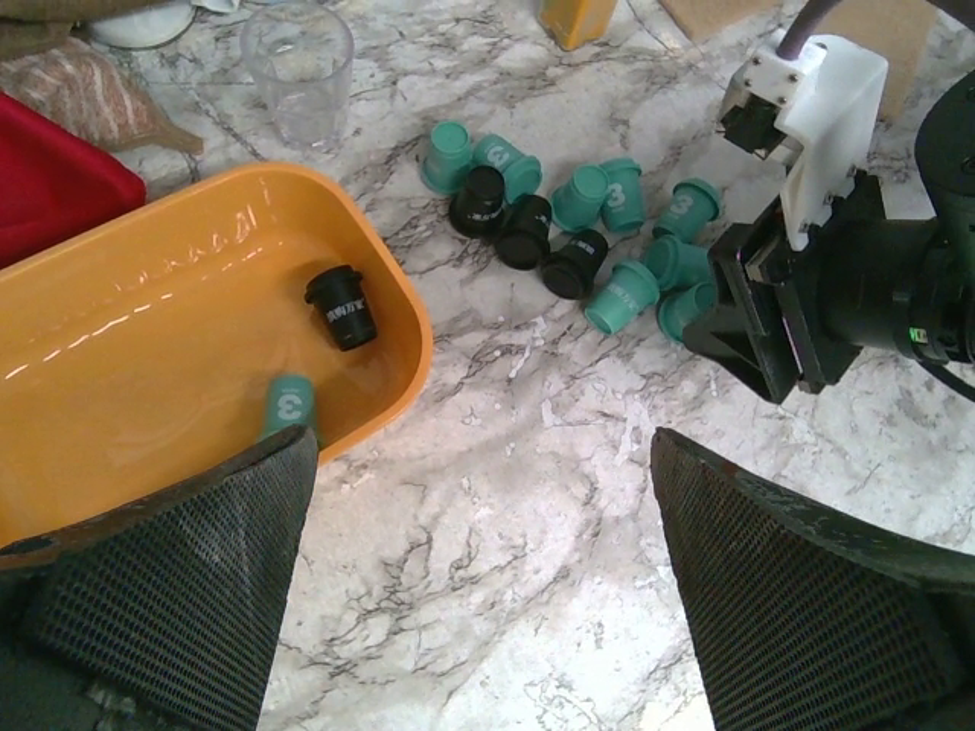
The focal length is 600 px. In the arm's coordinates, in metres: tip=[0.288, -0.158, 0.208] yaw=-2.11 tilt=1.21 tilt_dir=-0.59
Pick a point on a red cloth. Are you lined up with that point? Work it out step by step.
Red cloth: at (63, 186)
Where the gripper would land, going straight down: (421, 512)
Offset right in the picture ≈ -0.215 m
Offset up in the picture ≈ 0.177 m
Picture right, in the arm's axes = (cos(yaw), sin(yaw)) = (cos(-2.11), sin(-2.11)) = (-0.513, -0.858)
Picture up, in the arm's axes = (-sin(yaw), cos(yaw)) = (0.858, -0.513)
Move = offset right * picture right + offset up * picture up = -0.215 * (-0.513, -0.858) + 0.177 * (0.858, -0.513) = (0.262, 0.094) m
Goal = tip + move = (0.288, -0.158) + (0.262, 0.094) = (0.550, -0.064) m
Distance to move = sqrt(0.262^2 + 0.094^2) = 0.278 m
Lined up (within 0.02 m)? 0.278 >= 0.02, so no
